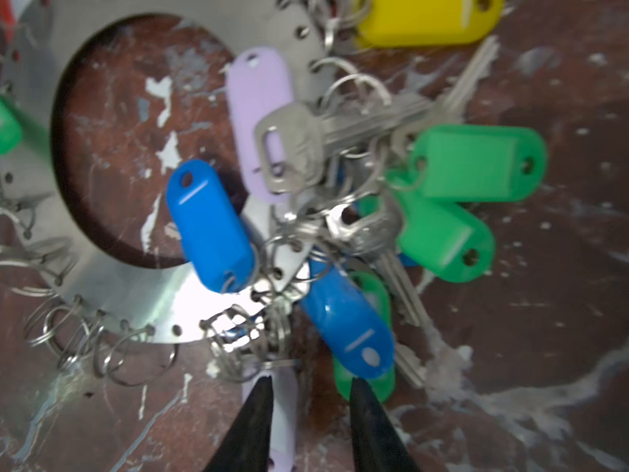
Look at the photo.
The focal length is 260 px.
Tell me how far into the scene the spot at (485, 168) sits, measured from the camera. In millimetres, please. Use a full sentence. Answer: The camera is separated from the spot at (485, 168) by 83 mm.
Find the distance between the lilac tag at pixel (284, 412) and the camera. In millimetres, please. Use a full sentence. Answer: From where the picture was taken, the lilac tag at pixel (284, 412) is about 100 mm away.
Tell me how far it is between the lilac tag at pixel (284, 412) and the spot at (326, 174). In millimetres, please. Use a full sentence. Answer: In the real scene, the lilac tag at pixel (284, 412) and the spot at (326, 174) are separated by 83 mm, point to point.
